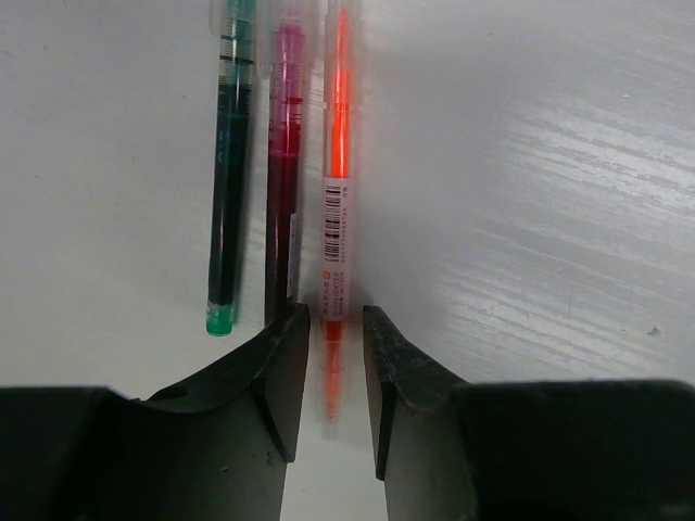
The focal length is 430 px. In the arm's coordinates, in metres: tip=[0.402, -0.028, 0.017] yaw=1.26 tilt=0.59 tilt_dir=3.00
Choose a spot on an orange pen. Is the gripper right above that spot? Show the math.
Orange pen: pixel (337, 238)
Going straight down, the gripper lands at: (333, 312)
Error right in the image: about 0.002 m
Error up in the image: about 0.028 m
Image right, in the arm's axes = (cos(yaw), sin(yaw)) = (cos(1.26), sin(1.26)) = (0.306, 0.952)
Image up, in the arm's axes = (-sin(yaw), cos(yaw)) = (-0.952, 0.306)
Move = error right * image right + error up * image up = 0.002 * (0.306, 0.952) + 0.028 * (-0.952, 0.306) = (-0.026, 0.010) m
New position = tip + move = (0.402, -0.028) + (-0.026, 0.010) = (0.376, -0.018) m
Length of the move = sqrt((-0.026)^2 + 0.010^2) = 0.028 m
Lined up (within 0.02 m)? 0.028 >= 0.02, so no
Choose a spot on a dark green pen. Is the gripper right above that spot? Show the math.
Dark green pen: pixel (235, 16)
Going straight down, the gripper lands at: (333, 312)
Error right in the image: about -0.026 m
Error up in the image: about 0.093 m
Image right, in the arm's axes = (cos(yaw), sin(yaw)) = (cos(1.26), sin(1.26)) = (0.306, 0.952)
Image up, in the arm's axes = (-sin(yaw), cos(yaw)) = (-0.952, 0.306)
Move = error right * image right + error up * image up = -0.026 * (0.306, 0.952) + 0.093 * (-0.952, 0.306) = (-0.096, 0.004) m
New position = tip + move = (0.402, -0.028) + (-0.096, 0.004) = (0.306, -0.024) m
Length of the move = sqrt((-0.096)^2 + 0.004^2) = 0.096 m
Lined up (within 0.02 m)? 0.096 >= 0.02, so no
